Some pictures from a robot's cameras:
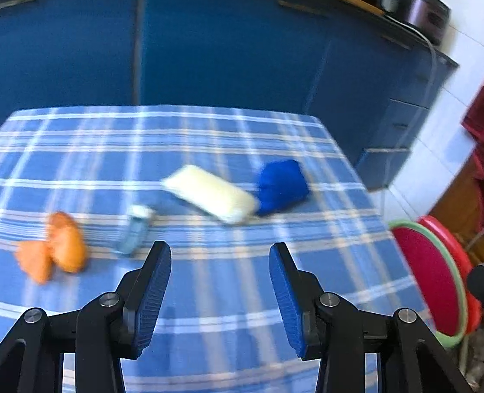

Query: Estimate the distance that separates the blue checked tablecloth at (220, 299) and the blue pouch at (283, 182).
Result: 13.4 centimetres.
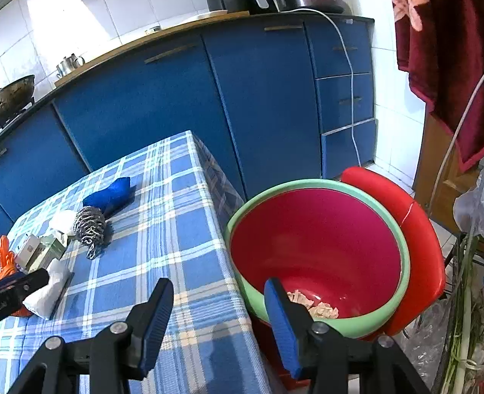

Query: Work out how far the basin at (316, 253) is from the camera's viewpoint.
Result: 41.7 centimetres.
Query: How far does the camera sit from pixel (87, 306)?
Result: 18.2 centimetres.
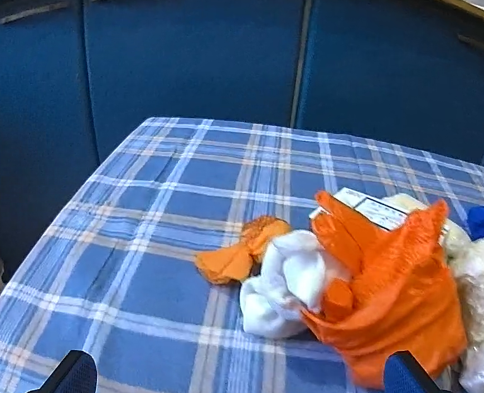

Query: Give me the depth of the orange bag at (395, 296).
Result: 13.4 centimetres.
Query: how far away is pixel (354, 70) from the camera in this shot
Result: 56.9 centimetres.
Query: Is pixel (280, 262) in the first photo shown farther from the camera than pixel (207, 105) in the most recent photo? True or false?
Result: False.
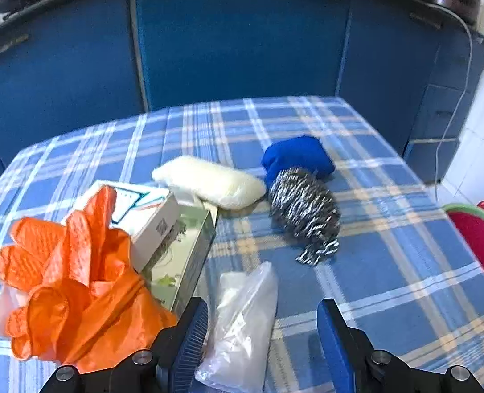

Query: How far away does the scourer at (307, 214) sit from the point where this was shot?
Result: 17.8 centimetres.
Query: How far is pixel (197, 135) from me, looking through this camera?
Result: 32.3 centimetres.
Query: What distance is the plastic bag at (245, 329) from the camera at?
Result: 12.5 centimetres.
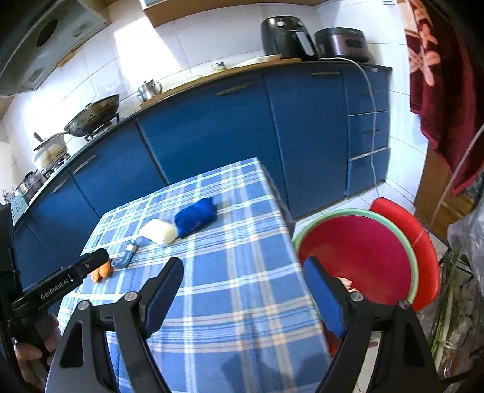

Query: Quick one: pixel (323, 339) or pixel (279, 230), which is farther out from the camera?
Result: Pixel (279, 230).
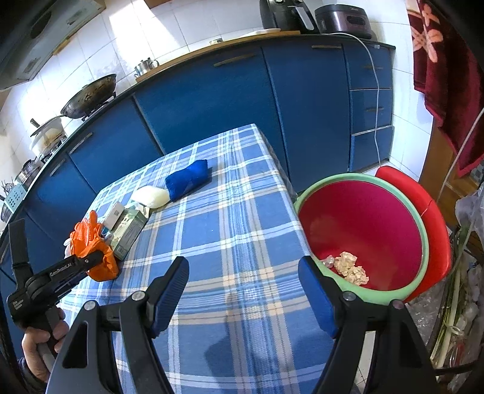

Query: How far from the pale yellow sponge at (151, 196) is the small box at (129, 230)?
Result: 7.3 centimetres.
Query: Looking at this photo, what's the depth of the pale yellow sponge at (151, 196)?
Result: 29.2 centimetres.
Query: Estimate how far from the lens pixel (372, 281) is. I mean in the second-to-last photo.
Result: 33.9 centimetres.
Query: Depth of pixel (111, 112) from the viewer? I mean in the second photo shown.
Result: 56.0 centimetres.
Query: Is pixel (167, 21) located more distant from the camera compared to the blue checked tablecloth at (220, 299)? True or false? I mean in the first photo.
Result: True.
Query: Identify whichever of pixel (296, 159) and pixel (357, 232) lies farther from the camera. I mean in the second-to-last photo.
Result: Pixel (296, 159).
